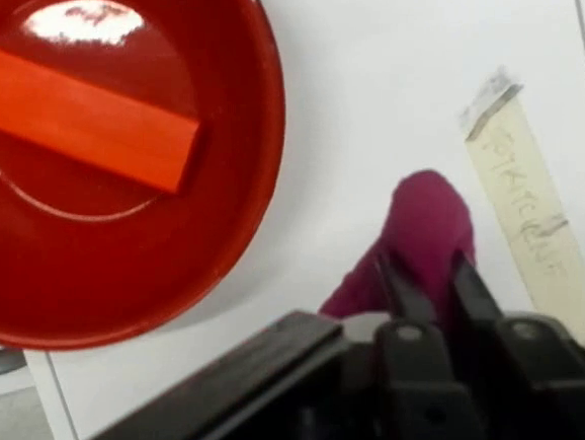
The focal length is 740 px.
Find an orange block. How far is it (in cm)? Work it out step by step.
Location: (95, 126)
Opposite edges: (59, 152), (84, 82)
Apparent size = sqrt((84 - 59)^2 + (152 - 82)^2) = 74 px
True size: about 2.7 cm
Distance from the camera = focal length * true size / apparent size = 740 * 2.7 / 74 = 27.0 cm
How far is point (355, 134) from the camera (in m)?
0.29
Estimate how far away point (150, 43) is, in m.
0.28
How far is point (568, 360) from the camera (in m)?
0.12
